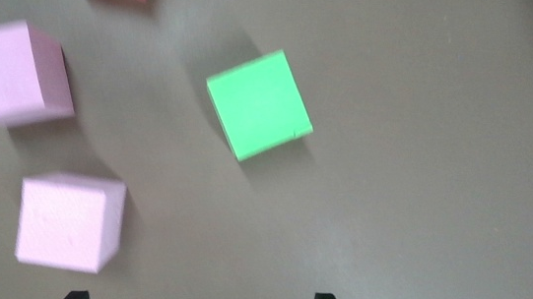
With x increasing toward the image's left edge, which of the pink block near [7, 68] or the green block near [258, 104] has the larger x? The pink block
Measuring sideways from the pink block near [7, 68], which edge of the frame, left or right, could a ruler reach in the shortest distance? Left
